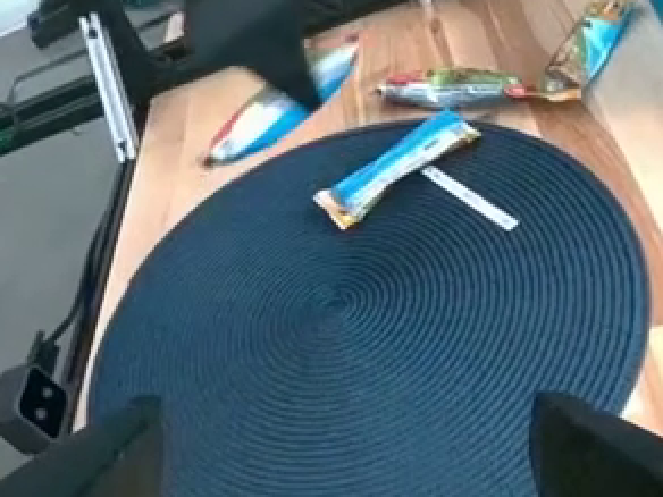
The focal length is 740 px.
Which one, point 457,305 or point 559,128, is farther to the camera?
point 559,128

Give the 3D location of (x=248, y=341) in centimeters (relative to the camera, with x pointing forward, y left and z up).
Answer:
(49.3, 5.7, -6.3)

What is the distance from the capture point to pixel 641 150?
0.491 meters

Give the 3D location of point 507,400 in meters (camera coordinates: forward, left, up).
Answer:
(0.396, -0.093, -0.082)

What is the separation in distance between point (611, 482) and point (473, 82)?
1.702ft

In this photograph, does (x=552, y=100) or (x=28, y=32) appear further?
(x=28, y=32)

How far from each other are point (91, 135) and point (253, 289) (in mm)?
371

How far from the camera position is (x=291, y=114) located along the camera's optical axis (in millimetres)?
655

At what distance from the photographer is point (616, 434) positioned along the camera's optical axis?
0.089 metres

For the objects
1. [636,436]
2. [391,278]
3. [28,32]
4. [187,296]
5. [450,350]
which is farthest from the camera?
[28,32]

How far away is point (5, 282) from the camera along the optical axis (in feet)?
7.083

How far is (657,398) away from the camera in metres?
0.370

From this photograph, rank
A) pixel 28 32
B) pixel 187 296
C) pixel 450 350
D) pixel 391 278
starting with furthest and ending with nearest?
1. pixel 28 32
2. pixel 187 296
3. pixel 391 278
4. pixel 450 350

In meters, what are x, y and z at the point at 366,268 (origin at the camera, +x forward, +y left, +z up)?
(0.502, -0.023, -0.014)

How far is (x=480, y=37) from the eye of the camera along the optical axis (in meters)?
0.650

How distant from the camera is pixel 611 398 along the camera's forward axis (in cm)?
37.7

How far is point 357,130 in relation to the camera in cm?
61.9

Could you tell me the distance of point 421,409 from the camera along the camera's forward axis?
41.0 centimetres

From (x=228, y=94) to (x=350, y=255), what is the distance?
0.300 meters

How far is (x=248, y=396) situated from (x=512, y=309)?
169mm

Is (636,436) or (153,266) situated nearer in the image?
(636,436)

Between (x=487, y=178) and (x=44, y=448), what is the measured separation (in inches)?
13.77

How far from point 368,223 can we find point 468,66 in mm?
182
